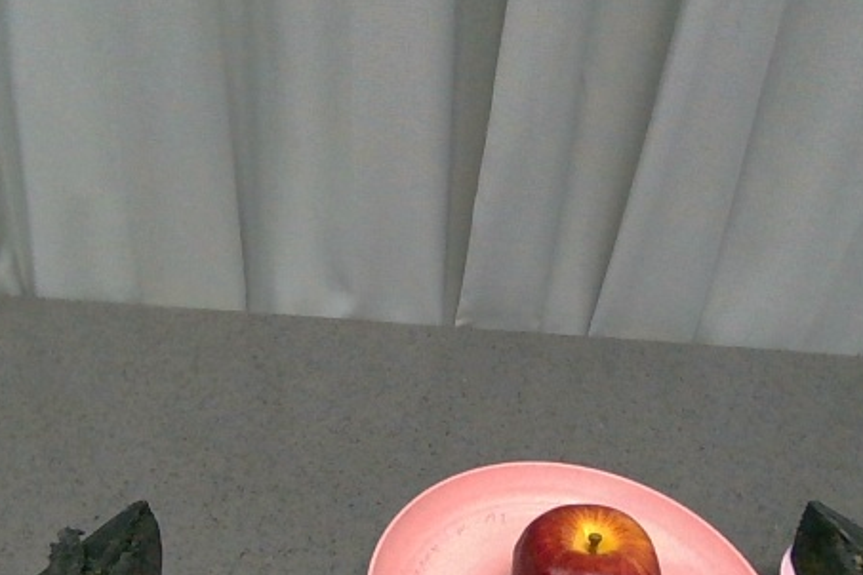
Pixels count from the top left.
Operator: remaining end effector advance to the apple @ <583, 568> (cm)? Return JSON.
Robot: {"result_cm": 19.9}
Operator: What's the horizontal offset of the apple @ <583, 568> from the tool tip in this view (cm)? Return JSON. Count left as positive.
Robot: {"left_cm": -8.0}
